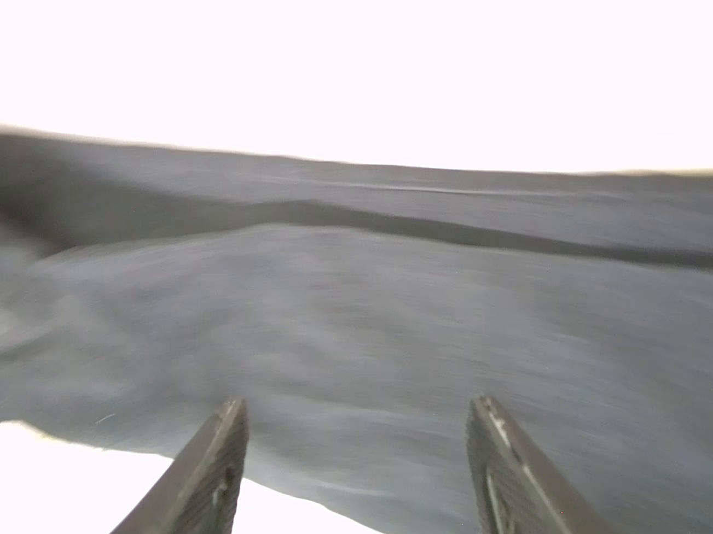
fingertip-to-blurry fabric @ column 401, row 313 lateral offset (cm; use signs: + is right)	2.5
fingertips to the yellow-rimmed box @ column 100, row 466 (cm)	not in this picture
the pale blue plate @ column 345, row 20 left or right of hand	no pale blue plate in view
